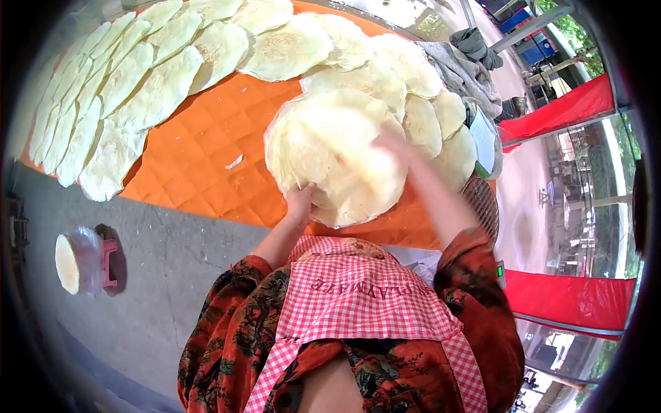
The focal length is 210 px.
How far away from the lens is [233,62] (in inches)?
20.29

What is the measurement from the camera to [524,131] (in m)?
1.213

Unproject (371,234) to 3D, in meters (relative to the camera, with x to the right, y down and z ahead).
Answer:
(0.131, 0.077, 0.615)

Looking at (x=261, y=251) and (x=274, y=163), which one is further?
(x=274, y=163)

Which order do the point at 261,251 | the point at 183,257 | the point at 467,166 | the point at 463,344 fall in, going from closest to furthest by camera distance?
the point at 463,344
the point at 261,251
the point at 467,166
the point at 183,257

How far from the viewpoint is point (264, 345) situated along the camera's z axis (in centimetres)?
17.9

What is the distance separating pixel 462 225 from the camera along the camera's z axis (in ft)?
1.169

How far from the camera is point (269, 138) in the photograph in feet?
1.760

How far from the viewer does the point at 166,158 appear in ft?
1.523

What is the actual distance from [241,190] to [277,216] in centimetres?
11.8

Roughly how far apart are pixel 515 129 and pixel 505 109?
0.541m

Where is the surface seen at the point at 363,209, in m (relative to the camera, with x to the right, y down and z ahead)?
(0.103, 0.004, 0.592)

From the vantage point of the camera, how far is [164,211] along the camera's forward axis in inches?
42.57

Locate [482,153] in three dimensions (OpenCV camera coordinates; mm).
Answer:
(766, -270, 812)

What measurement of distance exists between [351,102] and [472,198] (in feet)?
2.206

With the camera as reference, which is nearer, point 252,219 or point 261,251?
point 261,251

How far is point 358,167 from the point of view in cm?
54.2

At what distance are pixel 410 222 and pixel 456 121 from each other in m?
0.511

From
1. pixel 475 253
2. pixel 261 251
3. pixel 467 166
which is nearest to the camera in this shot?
pixel 475 253

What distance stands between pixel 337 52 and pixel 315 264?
73.9 cm

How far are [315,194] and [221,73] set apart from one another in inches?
19.87

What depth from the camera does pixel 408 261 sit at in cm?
132.1

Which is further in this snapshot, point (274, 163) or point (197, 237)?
point (197, 237)
